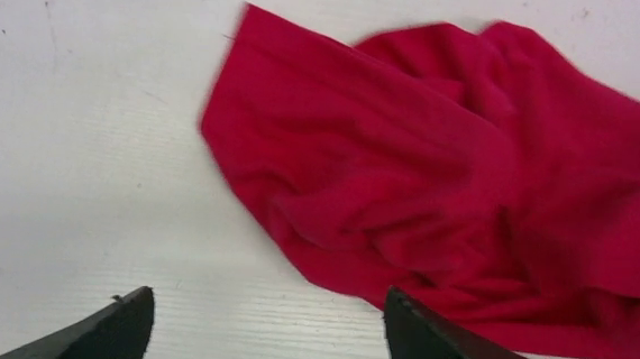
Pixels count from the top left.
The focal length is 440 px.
<question>Is the red cloth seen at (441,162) found on the right side of the jaws from the camera's view? Write 1 for yes and 0 for no.</question>
<answer>1</answer>
<question>How far must the jaws travel forward to reach the level of the red cloth, in cm?</question>
<answer>Approximately 14.0 cm.</answer>
